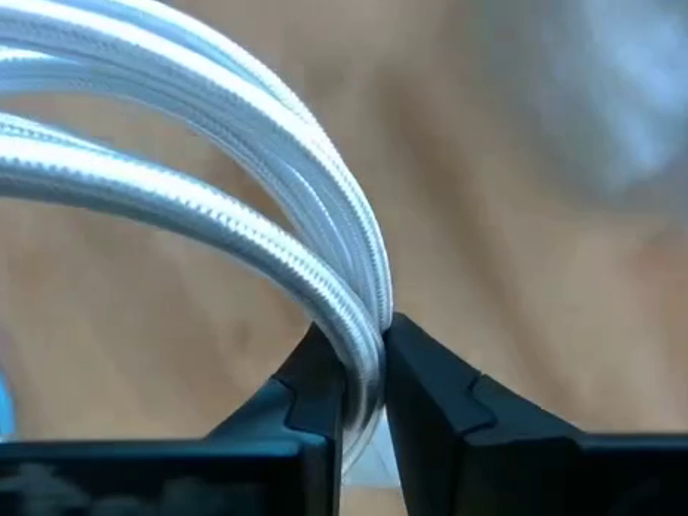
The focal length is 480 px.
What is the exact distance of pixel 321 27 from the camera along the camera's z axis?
0.200 m

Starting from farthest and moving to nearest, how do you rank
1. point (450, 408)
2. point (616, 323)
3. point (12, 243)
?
point (616, 323), point (12, 243), point (450, 408)

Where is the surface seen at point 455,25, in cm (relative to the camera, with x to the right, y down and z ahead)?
(4.7, -9.8, 20.4)

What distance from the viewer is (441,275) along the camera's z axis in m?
0.217

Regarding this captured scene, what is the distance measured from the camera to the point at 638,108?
8.44 inches

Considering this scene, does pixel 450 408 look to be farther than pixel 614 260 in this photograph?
No

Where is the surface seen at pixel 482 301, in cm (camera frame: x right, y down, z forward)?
(6.2, 2.0, 22.0)

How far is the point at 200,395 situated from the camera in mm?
214

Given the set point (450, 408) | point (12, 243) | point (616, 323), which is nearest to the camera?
point (450, 408)

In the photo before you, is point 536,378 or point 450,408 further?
point 536,378

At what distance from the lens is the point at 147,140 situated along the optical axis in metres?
0.198

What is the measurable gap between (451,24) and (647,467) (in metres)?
0.204

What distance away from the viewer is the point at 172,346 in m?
0.210

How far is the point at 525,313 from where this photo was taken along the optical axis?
8.76 inches

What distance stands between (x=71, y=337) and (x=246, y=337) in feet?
0.250

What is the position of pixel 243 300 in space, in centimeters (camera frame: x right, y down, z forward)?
(-4.4, 1.8, 21.0)

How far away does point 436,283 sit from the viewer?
0.712ft

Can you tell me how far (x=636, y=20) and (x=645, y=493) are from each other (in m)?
0.234

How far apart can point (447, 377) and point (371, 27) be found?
6.70 inches

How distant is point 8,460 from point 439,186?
196 mm

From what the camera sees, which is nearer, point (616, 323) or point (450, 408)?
point (450, 408)

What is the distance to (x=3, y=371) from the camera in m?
0.204
